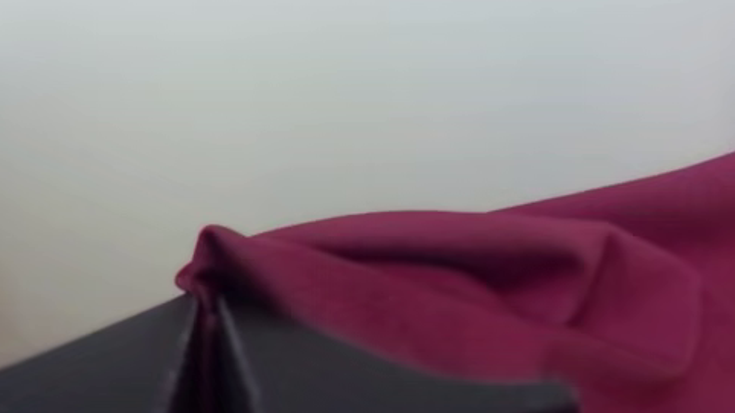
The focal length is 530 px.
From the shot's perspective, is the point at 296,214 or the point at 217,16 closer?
the point at 217,16

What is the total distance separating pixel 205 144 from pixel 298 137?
0.102 metres

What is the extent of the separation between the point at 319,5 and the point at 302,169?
6.93 inches

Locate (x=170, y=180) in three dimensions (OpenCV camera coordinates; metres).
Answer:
(-0.218, -0.028, 0.554)

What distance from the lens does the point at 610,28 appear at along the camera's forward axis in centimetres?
54.8

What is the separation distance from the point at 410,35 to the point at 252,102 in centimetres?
18.4

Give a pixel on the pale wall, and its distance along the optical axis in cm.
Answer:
(351, 25), 52.7 cm

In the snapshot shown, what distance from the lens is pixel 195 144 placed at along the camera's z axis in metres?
0.547

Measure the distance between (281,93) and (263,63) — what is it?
1.48 inches

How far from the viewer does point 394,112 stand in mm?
553

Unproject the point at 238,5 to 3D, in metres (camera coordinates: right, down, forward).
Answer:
(-0.128, -0.212, 0.512)

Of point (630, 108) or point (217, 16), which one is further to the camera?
point (630, 108)

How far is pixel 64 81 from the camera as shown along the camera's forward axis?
0.517 meters

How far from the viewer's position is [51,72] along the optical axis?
512mm

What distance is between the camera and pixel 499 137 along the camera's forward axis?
1.867ft

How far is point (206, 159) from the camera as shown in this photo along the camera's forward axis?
552 mm

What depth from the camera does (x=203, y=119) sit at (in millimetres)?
540
